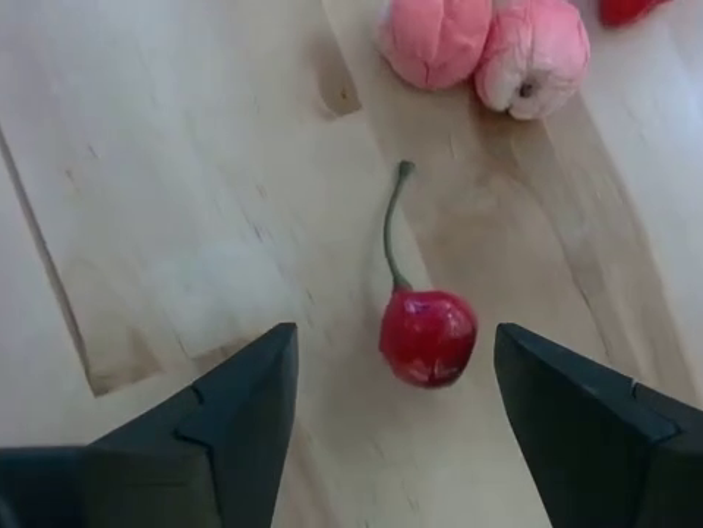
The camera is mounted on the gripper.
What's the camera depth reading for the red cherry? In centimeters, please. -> From the lens, the red cherry is about 10.0 cm away.
